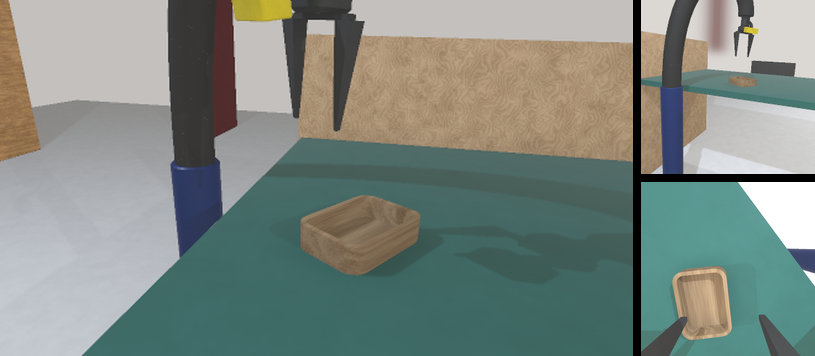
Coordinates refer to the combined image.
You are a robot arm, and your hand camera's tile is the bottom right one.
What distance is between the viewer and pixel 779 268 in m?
0.257

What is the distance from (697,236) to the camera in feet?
0.801

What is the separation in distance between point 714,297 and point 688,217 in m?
0.169

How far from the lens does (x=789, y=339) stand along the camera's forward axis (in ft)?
0.943

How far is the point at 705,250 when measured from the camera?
0.249 meters

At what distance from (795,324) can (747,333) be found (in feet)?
0.375

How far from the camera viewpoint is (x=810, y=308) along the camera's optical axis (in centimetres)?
27.4

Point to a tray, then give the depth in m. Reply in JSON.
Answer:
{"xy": [703, 302], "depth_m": 0.265}

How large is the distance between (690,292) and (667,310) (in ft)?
0.219

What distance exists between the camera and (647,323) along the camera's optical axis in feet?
0.907

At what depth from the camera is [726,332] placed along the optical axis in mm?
245

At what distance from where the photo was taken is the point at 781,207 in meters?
0.829

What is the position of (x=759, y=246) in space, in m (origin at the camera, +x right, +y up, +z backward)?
(0.065, 0.046, -0.248)

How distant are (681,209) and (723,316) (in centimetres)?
23.5

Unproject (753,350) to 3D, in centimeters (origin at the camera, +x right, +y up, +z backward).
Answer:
(6.2, -19.6, -29.1)
